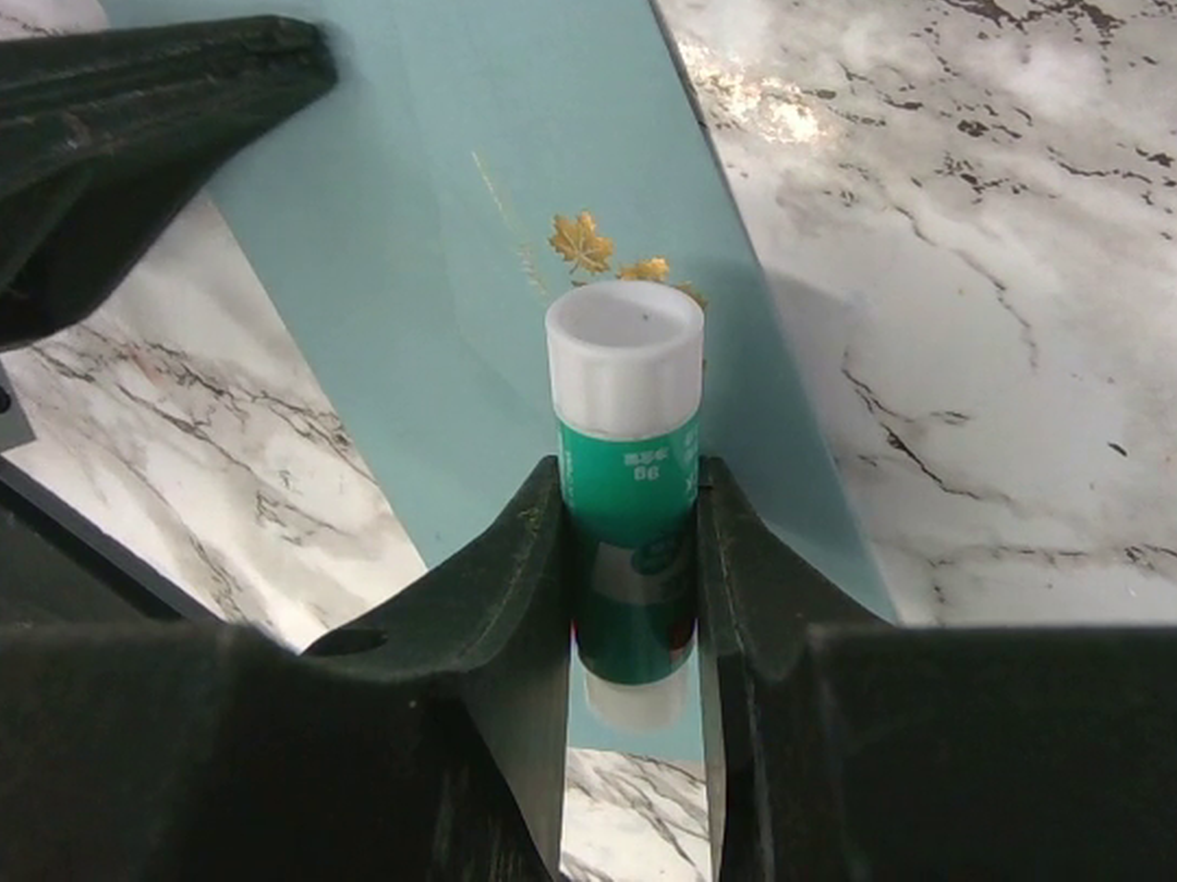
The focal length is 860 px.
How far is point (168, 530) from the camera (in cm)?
25.8
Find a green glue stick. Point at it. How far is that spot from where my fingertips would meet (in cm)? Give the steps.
Where the fingertips would meet: at (639, 477), depth: about 14.9 cm
Green glue stick: at (628, 336), depth: about 10.2 cm
Forward = object depth - fingertip depth = 10.2 - 14.9 = -4.7 cm
Right of the fingertips: about 0.1 cm
Down from the fingertips: about -2.3 cm
Distance = sqrt(forward^2 + right^2 + down^2) = sqrt((-4.7)^2 + 0.1^2 + (-2.3)^2) = 5.2 cm
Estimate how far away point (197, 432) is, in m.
0.224
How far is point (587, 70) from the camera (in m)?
0.127
